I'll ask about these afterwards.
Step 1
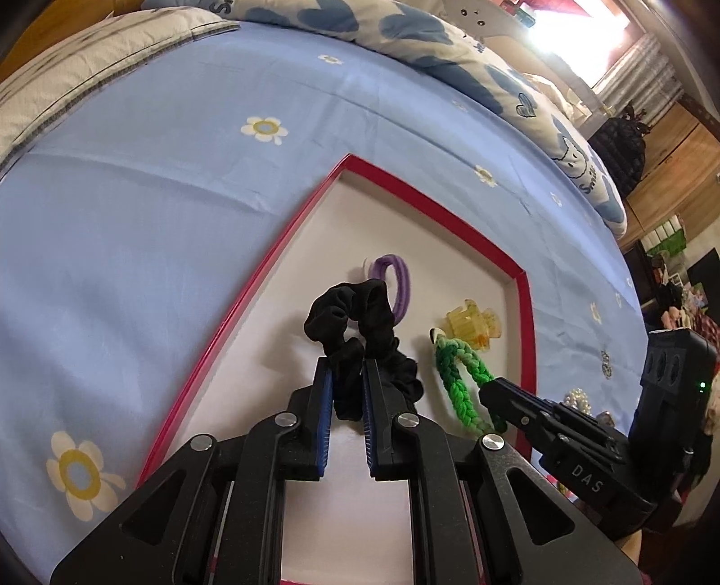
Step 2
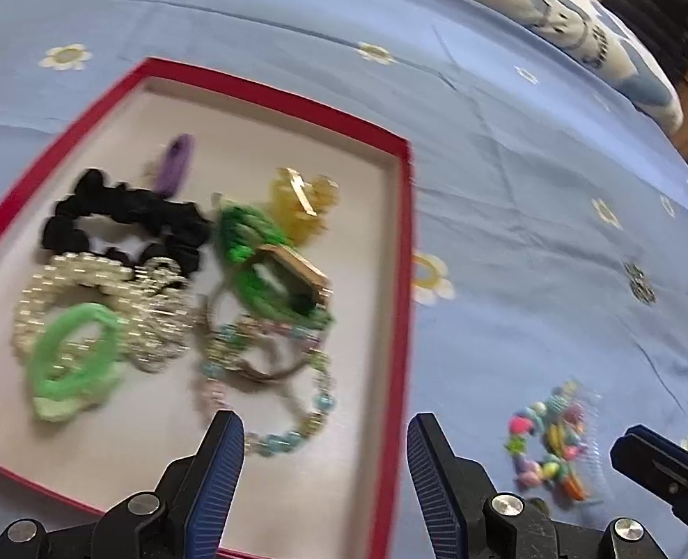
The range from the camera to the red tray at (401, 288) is 23.2cm.
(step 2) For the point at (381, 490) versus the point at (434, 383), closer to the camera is the point at (381, 490).
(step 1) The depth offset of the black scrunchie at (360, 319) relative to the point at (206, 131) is -6.4cm.
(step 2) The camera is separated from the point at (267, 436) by 17.3cm.
